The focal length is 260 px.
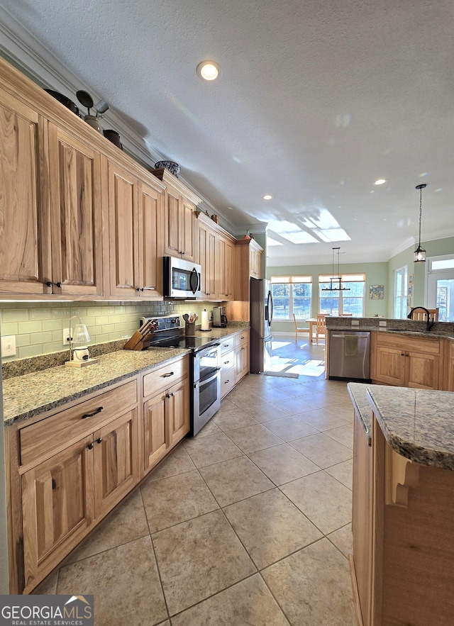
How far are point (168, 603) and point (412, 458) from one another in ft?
4.44

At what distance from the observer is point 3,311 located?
1.49 meters

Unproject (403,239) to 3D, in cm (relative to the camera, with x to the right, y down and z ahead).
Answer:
(456, -191, 680)

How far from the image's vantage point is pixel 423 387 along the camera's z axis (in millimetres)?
3631

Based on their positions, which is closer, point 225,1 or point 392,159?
point 225,1

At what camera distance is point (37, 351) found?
5.48 feet

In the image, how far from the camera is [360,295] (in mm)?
9133

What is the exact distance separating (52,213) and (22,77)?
60cm

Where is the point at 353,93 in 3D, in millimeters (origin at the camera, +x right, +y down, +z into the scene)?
(940, -1632, 1950)

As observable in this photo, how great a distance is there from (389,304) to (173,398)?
28.8 ft

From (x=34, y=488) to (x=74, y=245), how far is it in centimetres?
124

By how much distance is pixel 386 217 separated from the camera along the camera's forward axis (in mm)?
4980

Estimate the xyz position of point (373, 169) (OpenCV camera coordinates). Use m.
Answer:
(1.76, -1.72, 3.15)

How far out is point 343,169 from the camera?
313 centimetres

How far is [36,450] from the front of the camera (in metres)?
1.13

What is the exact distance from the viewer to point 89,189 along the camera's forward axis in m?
1.69

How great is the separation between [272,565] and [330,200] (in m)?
4.39

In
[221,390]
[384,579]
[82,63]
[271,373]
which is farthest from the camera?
[271,373]

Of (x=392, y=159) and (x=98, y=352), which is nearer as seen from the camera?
(x=98, y=352)

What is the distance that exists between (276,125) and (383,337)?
11.4 feet

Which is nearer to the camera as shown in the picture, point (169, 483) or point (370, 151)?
point (169, 483)

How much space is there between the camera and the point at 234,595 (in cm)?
121

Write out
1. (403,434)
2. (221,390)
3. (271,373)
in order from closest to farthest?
(403,434) → (221,390) → (271,373)
